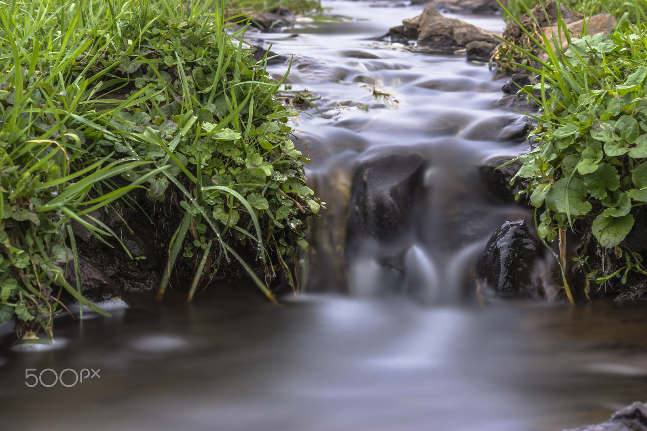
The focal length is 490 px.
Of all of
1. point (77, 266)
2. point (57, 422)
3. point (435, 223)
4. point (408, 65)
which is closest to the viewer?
point (57, 422)

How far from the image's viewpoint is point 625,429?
1.24m

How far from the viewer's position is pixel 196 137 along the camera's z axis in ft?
6.58

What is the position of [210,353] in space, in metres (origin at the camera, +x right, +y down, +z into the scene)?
(-0.43, 0.53, 1.86)

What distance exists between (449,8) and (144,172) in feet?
33.0

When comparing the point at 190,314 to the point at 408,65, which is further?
the point at 408,65

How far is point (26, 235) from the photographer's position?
1658mm

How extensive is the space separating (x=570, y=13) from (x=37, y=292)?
5.45 meters

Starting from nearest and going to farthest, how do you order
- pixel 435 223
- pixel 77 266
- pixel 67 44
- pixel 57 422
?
pixel 57 422 → pixel 77 266 → pixel 67 44 → pixel 435 223

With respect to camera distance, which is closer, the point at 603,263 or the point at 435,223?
the point at 603,263

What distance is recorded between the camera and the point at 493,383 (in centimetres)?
174

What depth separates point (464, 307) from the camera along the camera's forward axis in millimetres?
2234

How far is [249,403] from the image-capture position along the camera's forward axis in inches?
64.1

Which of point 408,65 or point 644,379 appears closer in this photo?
point 644,379

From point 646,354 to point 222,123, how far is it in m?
1.87

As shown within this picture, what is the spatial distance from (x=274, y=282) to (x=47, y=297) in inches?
37.3

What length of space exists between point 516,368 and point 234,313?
45.3 inches

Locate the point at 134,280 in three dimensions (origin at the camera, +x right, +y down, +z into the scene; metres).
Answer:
(-0.86, 0.30, 2.20)

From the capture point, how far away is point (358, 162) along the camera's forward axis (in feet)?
9.19

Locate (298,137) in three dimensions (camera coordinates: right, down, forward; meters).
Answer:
(-0.15, -0.48, 2.96)

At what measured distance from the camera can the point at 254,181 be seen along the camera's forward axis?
206 cm

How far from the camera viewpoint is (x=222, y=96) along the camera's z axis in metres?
2.28

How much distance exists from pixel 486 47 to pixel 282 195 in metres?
3.86
